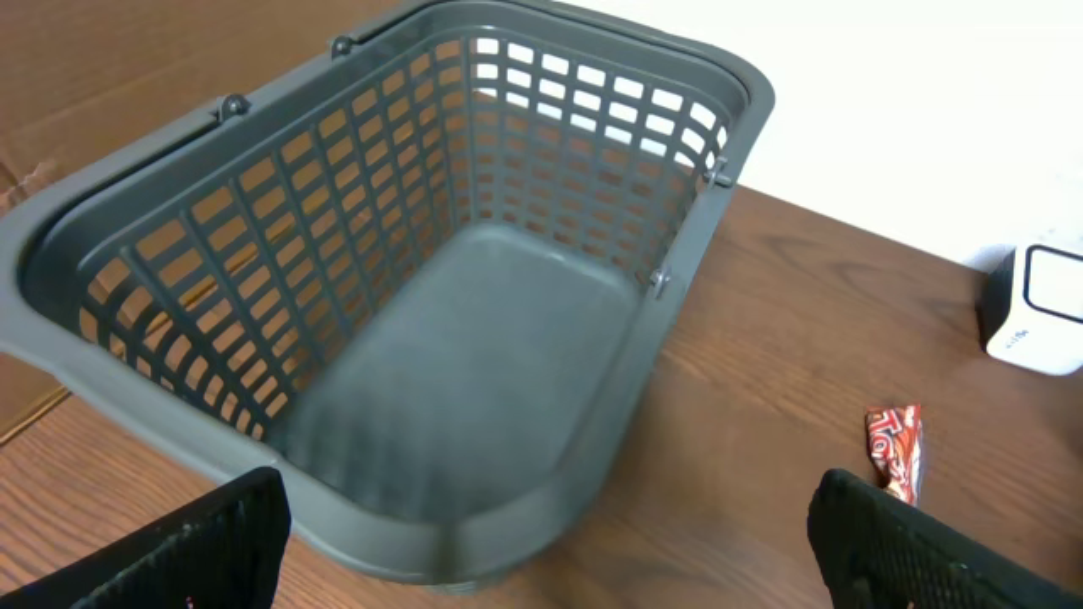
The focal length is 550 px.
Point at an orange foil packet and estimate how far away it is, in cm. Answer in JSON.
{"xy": [892, 423], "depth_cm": 50.3}
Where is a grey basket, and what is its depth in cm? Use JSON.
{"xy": [366, 271], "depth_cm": 50.6}
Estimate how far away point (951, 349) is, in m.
0.603
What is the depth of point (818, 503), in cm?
9.5
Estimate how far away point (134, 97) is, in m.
0.459
